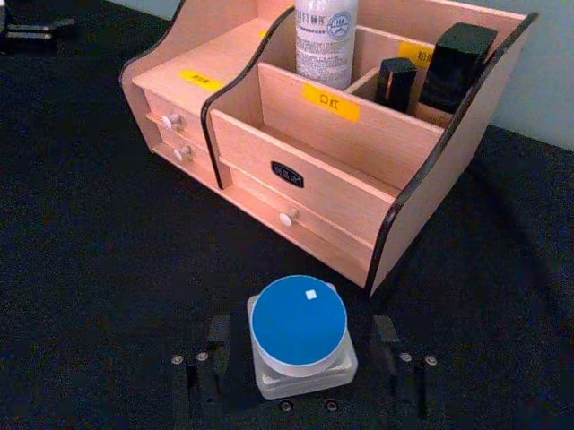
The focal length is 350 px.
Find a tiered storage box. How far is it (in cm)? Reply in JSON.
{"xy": [323, 148], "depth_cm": 29.8}
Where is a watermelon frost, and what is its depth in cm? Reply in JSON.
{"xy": [298, 334], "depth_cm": 18.9}
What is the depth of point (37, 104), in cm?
46.4
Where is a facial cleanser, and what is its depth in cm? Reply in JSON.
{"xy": [325, 38], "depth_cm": 24.6}
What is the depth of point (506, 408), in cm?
21.1
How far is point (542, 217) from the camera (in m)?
0.300
